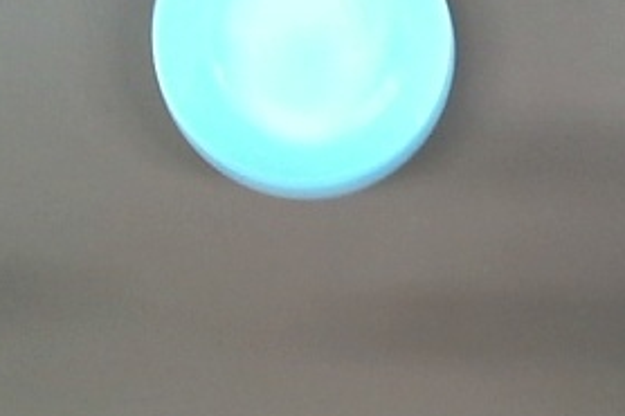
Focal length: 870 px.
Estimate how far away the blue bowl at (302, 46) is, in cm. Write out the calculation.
True size: about 12.7 cm
Opposite edges: (151, 43), (455, 43)
Size in the image = 455 - 151 = 304 px
Distance from the camera = focal length * true size / size in the image = 870 * 12.7 / 304 = 36.3 cm
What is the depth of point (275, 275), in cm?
41.8
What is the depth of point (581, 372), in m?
0.442
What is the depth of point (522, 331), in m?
0.434
